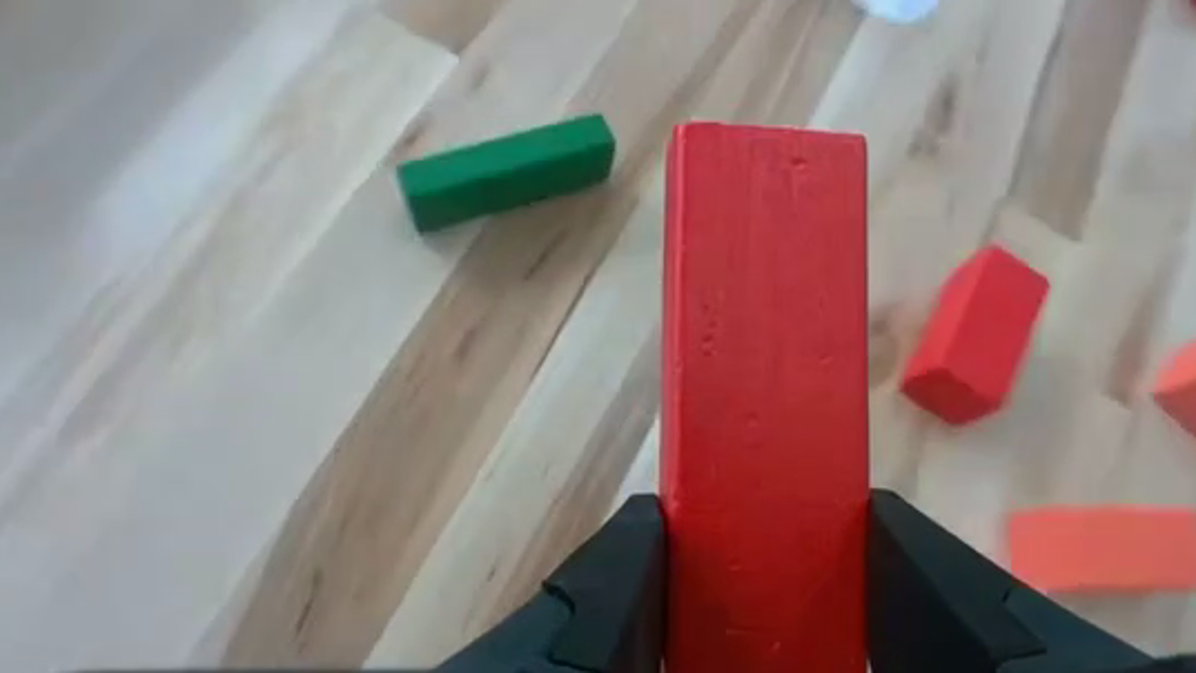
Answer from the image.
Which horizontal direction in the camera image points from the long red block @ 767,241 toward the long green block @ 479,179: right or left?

Left

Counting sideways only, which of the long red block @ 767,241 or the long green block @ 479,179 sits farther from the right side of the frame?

The long green block

